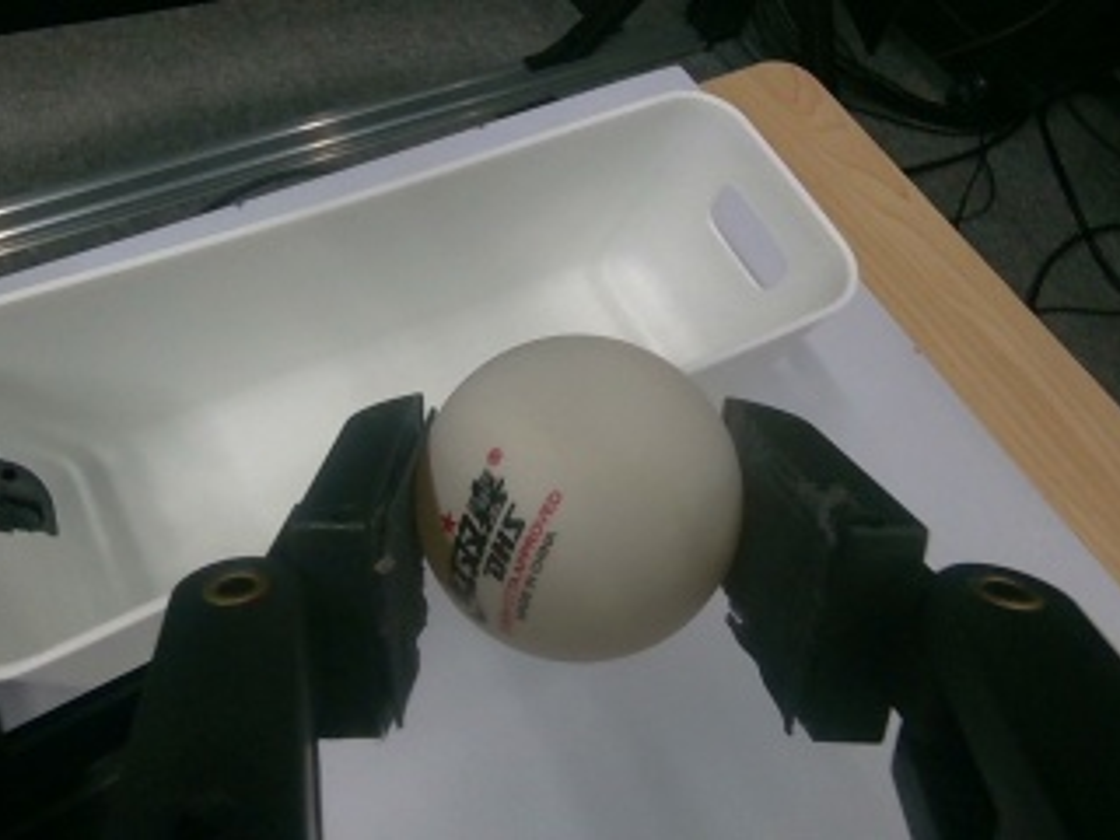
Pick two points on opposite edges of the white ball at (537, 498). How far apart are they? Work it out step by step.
True size ≈ 3.7 cm
Edges: (421, 498), (740, 498)
Size in pixels = 740 − 421 = 319 px
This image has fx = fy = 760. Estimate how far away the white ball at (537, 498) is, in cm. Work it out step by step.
Depth = focal length × true size / size in pixels = 760 × 3.7 / 319 = 8.8 cm
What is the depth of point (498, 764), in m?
0.257
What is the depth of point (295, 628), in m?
0.065
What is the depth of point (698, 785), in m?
0.262
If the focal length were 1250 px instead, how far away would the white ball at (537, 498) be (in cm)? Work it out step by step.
Depth = focal length × true size / size in pixels = 1250 × 3.7 / 319 = 14.5 cm
